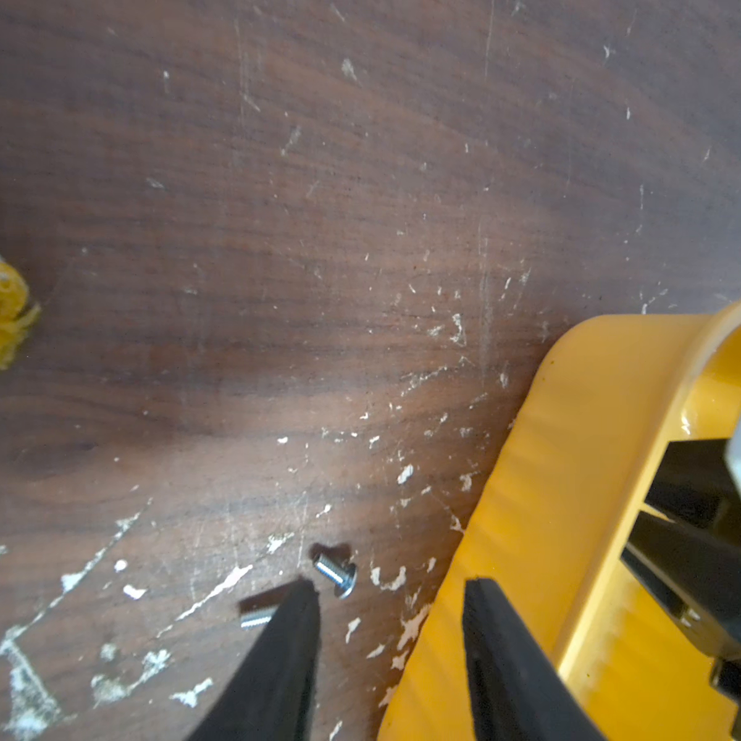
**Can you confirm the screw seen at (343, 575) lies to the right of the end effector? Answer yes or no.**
No.

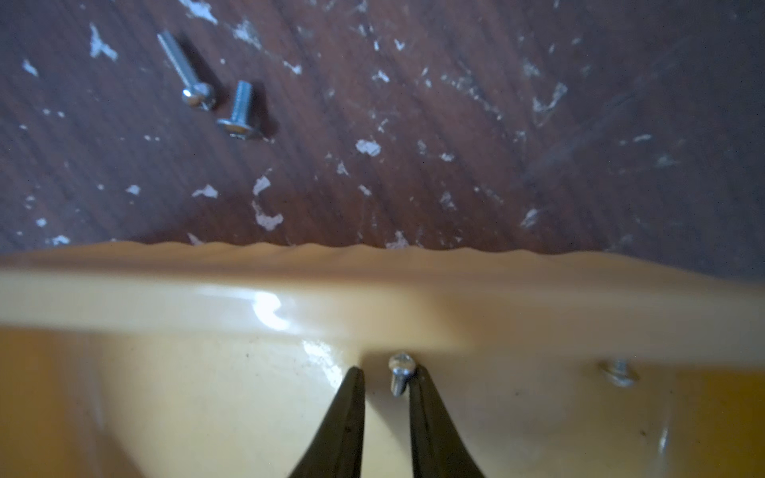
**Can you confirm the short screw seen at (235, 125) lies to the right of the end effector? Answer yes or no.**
No.

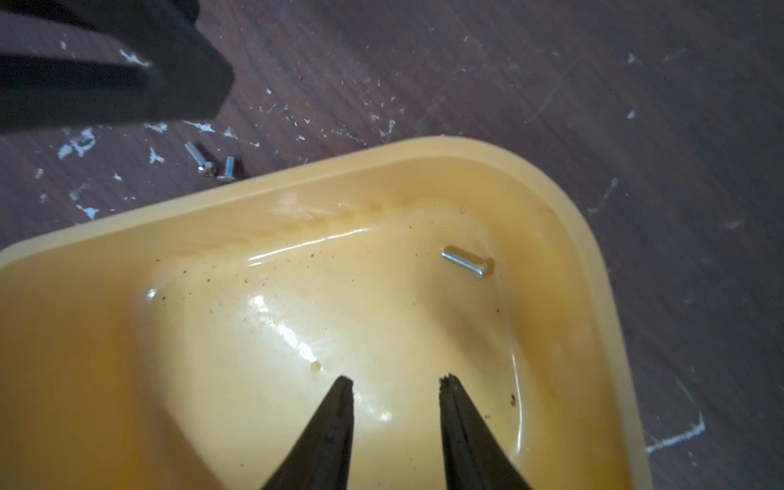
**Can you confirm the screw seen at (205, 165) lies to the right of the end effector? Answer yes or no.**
No.

